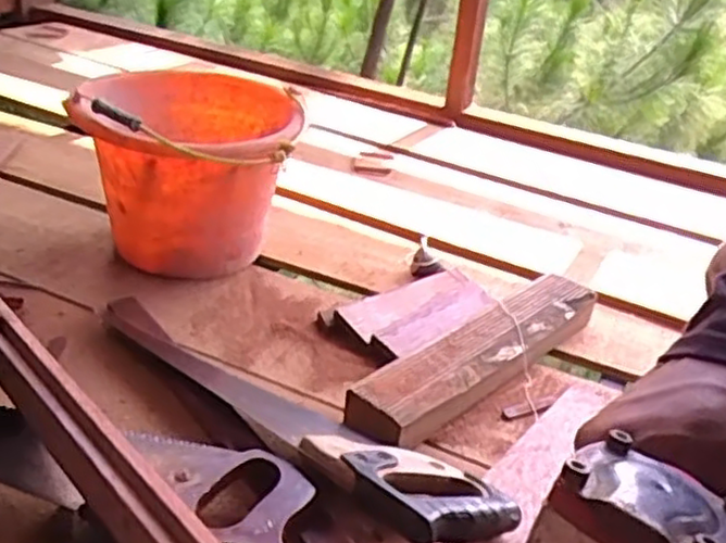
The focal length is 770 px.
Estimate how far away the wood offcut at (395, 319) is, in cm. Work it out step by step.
Opposite edges: (341, 333), (482, 287)
True size ≈ 17.0 cm
Apparent size = √((482 − 341)² + (333 − 287)²) = 148 px
Distance from the camera = focal length × true size ÷ apparent size = 770 × 17.0 ÷ 148 = 88.4 cm
